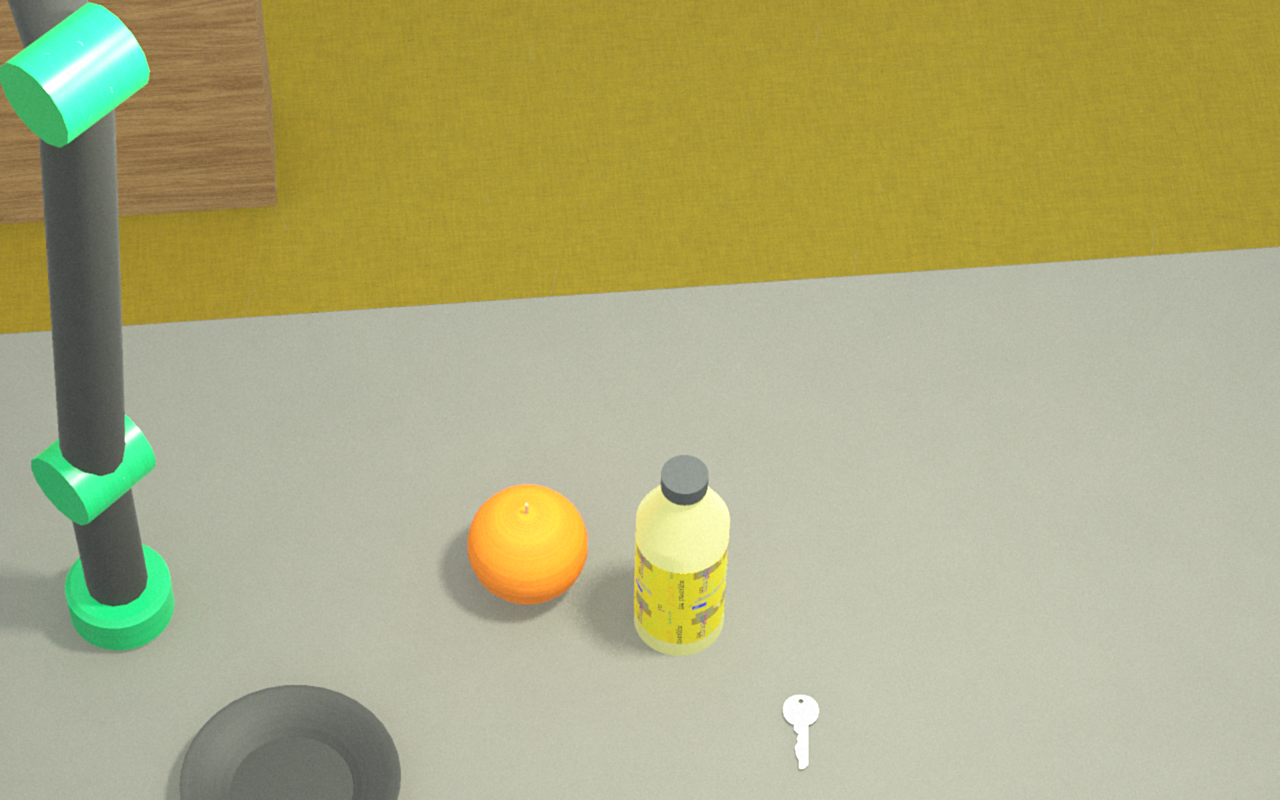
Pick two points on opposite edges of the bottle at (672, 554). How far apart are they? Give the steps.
Physical size ≈ 5.9 cm
Endpoints: (635, 553), (727, 557)
Size in pixels = √((727 − 635)² + (557 − 553)²) = 92 px
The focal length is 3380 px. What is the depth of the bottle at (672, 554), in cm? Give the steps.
Depth = focal length × physical size ÷ size in pixels = 3380 × 5.9 ÷ 92 = 216.8 cm
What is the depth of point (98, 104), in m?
1.758
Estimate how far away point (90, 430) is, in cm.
204.6
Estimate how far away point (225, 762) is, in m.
2.179
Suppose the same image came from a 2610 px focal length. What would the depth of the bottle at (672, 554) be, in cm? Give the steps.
Depth = focal length × physical size ÷ size in pixels = 2610 × 5.9 ÷ 92 = 167.4 cm
